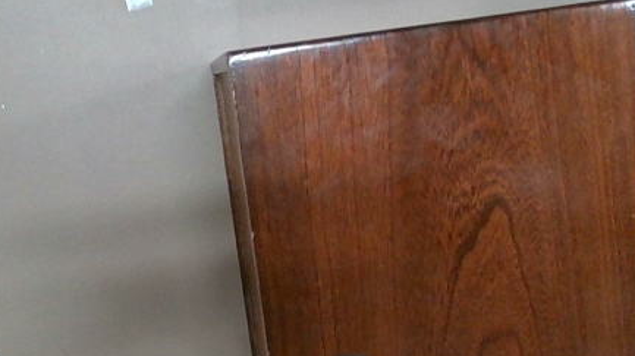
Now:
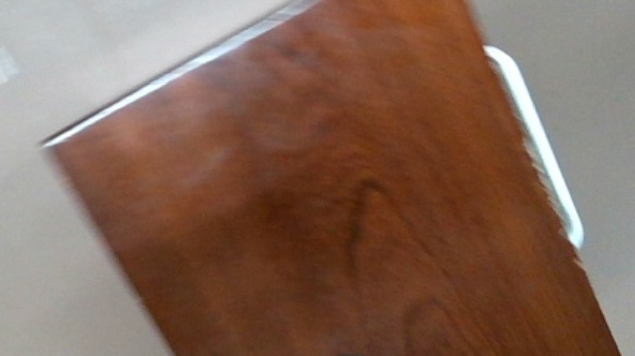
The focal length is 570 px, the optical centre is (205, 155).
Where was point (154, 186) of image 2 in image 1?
[311, 132]
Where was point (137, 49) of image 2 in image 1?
[266, 26]
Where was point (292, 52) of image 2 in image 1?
[476, 55]
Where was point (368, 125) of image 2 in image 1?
[517, 147]
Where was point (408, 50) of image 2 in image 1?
[575, 93]
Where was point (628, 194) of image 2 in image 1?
out of view
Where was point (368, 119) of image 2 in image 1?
[519, 142]
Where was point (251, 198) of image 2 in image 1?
[392, 175]
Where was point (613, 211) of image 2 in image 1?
hidden
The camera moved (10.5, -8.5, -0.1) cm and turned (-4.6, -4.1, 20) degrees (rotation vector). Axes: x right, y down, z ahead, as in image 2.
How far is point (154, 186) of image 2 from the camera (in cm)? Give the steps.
Same point in image 1: (311, 132)
Lens distortion: small
Corrected for the turn = (311, 132) rotated by (4.6, 4.1, -20) degrees = (331, 43)
Shift in x = 331 - 154 = 177 px
Pixels from centre = 331 - 205 = 126 px
Depth = (focal length * move right - pixels from centre * move ahead) / shift = (570 * 10.5 - 126 * (-0.1)) / 177 = (5985 - (-12.6)) / 177 = 5997.6 / 177 = 33.9 cm
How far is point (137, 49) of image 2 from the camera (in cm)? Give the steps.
Same point in image 1: (266, 26)
Lens distortion: small
Corrected for the turn = (266, 26) rotated by (4.6, 4.1, -20) degrees = (251, -44)
Shift in x = 251 - 137 = 114 px
Pixels from centre = 251 - 205 = 46 px
Depth = (focal length * move right - pixels from centre * move ahead) / shift = (570 * 10.5 - 46 * (-0.1)) / 114 = (5985 - (-4.6)) / 114 = 5989.6 / 114 = 52.5 cm
